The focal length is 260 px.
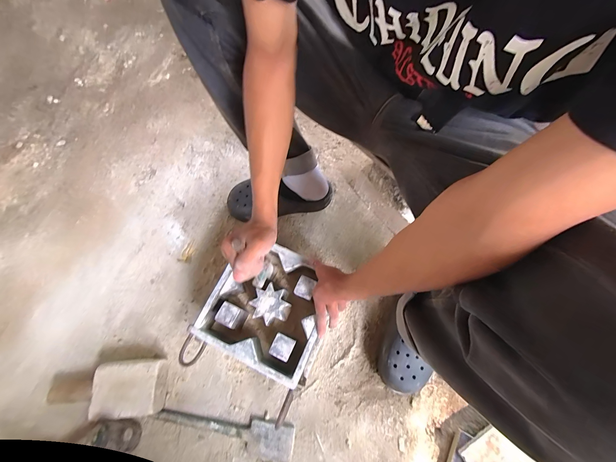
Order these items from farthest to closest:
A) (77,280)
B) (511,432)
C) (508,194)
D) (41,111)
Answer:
1. (41,111)
2. (77,280)
3. (511,432)
4. (508,194)

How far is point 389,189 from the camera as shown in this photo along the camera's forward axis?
1.802ft

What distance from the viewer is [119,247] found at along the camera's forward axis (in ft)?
2.255

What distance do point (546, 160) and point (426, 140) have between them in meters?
0.196

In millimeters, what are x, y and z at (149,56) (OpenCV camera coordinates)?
(-583, -643, 953)

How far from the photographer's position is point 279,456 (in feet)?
1.744

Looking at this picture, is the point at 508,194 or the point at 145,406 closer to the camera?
the point at 508,194

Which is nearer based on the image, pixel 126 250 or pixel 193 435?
pixel 193 435

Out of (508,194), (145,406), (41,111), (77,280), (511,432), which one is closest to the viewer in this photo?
(508,194)

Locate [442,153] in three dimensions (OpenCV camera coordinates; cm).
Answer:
(16.3, -9.3, 31.3)

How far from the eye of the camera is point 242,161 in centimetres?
76.1

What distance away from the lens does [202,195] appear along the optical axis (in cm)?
73.1

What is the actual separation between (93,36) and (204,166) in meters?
0.807

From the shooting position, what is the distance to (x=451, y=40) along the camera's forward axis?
19.1 centimetres

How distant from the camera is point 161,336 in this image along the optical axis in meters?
0.622

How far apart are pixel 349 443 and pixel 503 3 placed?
0.696 metres

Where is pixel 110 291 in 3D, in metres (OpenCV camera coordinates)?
(-0.498, 0.152, 0.653)

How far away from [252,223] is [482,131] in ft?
1.091

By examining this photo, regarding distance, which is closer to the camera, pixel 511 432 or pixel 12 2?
pixel 511 432

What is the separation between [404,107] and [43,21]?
154.4 cm

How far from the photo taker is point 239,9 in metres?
0.376

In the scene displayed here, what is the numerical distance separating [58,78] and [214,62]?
965 millimetres

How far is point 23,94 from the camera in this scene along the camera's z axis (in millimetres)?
917
